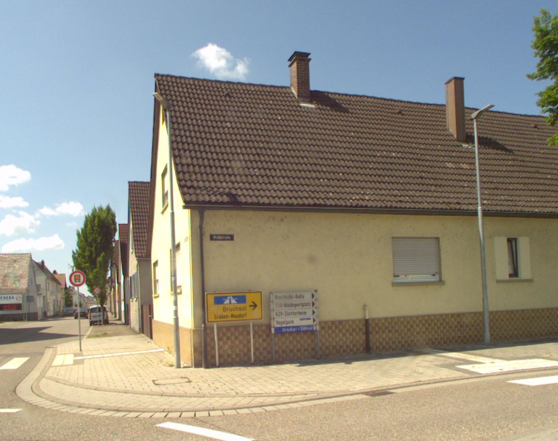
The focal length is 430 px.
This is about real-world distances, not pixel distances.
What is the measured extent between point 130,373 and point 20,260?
56818 mm

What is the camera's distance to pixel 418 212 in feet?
41.4

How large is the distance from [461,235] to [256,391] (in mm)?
8749

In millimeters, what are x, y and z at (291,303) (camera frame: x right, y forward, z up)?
(280, 10862, -2067)

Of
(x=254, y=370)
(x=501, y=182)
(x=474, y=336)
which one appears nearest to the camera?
(x=254, y=370)

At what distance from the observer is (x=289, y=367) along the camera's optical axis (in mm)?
9545

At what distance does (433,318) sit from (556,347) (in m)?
3.06

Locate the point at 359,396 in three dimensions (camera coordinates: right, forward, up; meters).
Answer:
(1.33, 7.09, -2.89)

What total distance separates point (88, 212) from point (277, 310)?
28477mm

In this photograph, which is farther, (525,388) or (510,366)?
(510,366)

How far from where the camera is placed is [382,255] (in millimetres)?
12291

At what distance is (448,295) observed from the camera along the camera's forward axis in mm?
13007

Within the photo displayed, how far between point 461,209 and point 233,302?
727 cm

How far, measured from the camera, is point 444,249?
13.2m

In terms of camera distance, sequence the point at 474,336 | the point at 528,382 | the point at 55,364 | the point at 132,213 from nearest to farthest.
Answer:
the point at 528,382, the point at 55,364, the point at 474,336, the point at 132,213

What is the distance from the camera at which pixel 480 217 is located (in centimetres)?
1314

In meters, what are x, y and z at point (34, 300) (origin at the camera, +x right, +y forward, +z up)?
(-31.68, 51.45, -9.96)

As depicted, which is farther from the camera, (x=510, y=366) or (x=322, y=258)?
(x=322, y=258)

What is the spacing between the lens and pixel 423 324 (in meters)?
12.4

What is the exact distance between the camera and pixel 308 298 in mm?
11070

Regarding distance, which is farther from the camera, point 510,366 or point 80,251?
point 80,251

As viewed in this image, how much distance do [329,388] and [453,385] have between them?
6.96ft

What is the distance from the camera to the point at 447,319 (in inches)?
501
